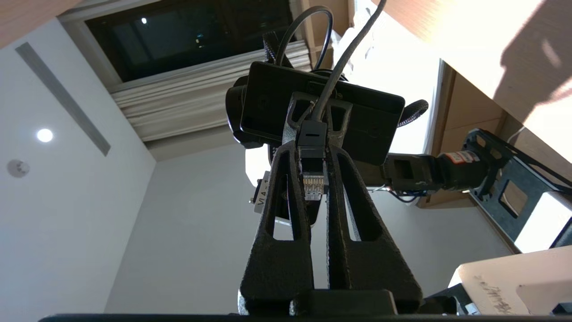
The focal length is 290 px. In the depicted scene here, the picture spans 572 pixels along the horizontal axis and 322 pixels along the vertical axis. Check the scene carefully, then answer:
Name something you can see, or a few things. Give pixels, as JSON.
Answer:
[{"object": "plug", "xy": [313, 184]}]

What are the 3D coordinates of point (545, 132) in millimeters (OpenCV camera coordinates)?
(371, -43, 413)

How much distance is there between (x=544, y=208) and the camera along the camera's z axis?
0.455 m

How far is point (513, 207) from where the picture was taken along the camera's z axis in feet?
1.758

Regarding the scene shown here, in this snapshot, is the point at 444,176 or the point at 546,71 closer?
the point at 546,71

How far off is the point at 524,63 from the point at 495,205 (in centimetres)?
27.4

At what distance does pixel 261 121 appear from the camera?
212 millimetres

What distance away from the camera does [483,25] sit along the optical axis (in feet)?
1.613

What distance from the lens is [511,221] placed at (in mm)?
525

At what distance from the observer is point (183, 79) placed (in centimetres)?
263.7

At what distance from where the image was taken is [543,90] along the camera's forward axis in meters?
0.408

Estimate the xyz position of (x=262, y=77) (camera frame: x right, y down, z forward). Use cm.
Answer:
(-1.7, -5.9, 20.1)

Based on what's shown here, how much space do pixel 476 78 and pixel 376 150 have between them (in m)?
0.461

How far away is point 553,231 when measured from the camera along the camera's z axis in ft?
1.447

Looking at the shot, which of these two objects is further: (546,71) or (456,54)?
(456,54)

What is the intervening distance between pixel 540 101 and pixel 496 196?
0.220 m

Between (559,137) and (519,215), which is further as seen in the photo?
(519,215)

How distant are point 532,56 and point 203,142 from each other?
9.251 ft
